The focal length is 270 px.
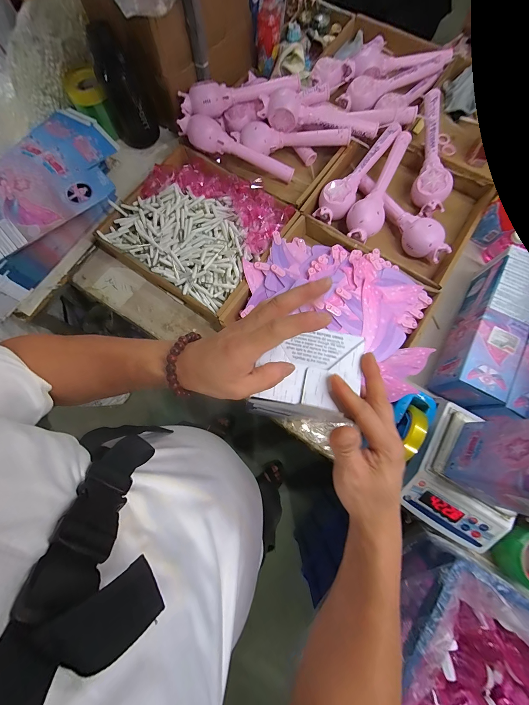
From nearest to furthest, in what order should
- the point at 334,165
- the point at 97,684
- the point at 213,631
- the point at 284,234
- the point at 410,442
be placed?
the point at 97,684, the point at 213,631, the point at 410,442, the point at 284,234, the point at 334,165

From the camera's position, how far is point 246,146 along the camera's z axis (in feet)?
2.277

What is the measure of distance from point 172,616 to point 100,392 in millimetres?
208

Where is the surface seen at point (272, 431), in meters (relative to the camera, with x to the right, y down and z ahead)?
(0.037, 0.372, 1.256)

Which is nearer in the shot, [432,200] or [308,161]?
[432,200]

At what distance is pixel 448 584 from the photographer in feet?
1.352

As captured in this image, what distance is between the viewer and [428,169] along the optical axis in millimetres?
667

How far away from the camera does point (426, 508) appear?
20.02 inches

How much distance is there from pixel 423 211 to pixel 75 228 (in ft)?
2.901

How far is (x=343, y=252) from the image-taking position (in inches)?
24.44

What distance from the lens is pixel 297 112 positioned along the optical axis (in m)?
0.679

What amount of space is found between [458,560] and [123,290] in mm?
837

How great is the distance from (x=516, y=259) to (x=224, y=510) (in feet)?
2.431

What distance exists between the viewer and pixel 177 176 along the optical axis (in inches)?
27.11

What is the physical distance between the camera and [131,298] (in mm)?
646

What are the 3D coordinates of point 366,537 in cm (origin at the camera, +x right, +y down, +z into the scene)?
(8.4, 15.2, 22.2)

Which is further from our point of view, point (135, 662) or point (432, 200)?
point (432, 200)

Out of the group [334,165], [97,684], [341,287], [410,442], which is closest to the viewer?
[97,684]

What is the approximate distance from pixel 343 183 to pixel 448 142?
0.412 metres

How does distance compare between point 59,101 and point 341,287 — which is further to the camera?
point 59,101

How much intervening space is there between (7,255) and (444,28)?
1944 mm

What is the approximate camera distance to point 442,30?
3.887 feet

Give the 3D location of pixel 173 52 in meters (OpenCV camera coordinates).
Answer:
(-0.208, -0.688, 0.598)
